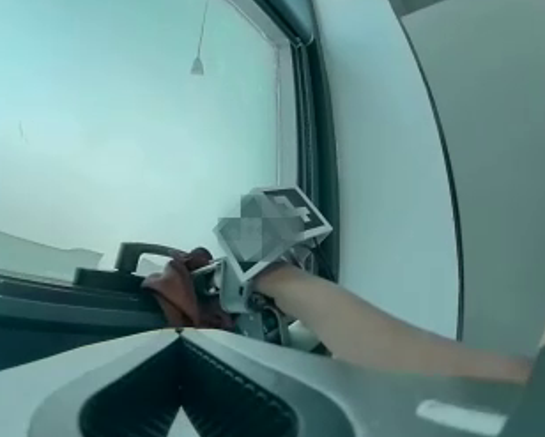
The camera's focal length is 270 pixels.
Which is the far one, the cloth at x=183, y=292 or the spot at x=353, y=170? Answer: The spot at x=353, y=170.
Would you say the spot at x=292, y=98 lies more than 300 millimetres from where the camera is? Answer: Yes.
Can you tell how far the spot at x=213, y=0 is from the camera in millimetres? Answer: 537 millimetres.
Tell me the distance from the camera to the spot at x=15, y=124. Give it in millimetres. Answer: 193 millimetres.
Need depth of the spot at x=315, y=145 from the camera. Give it in millimetres. Answer: 673 millimetres.
camera to the spot at x=239, y=423 distance pls
Give it in millimetres. Answer: 79 millimetres.
